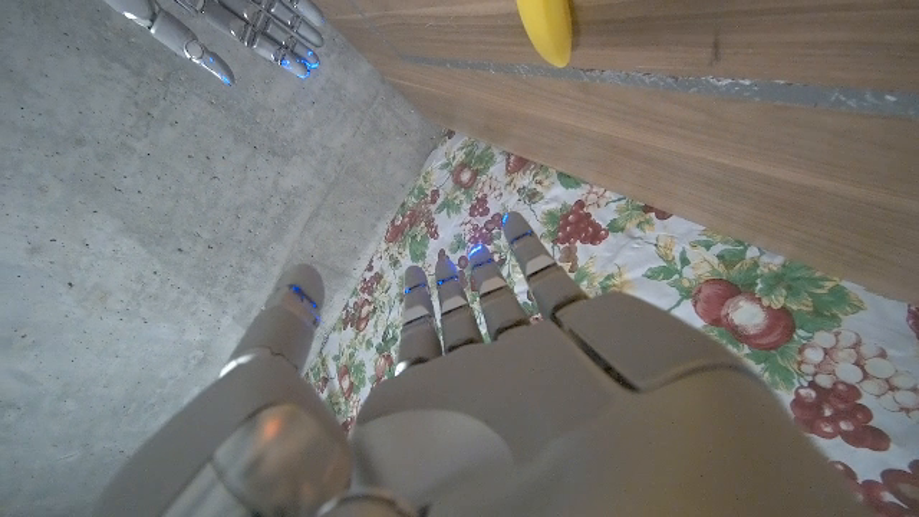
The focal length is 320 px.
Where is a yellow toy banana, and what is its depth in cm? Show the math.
Pixel: (556, 30)
Edge pixels: (527, 33), (570, 33)
Size in pixels = 570 - 527 = 43 px
Physical size ~ 3.4 cm
Depth = focal length * physical size / size in pixels = 320 * 3.4 / 43 = 25.3 cm
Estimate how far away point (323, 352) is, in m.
1.002
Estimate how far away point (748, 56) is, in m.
0.201
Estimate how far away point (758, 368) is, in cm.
36.2
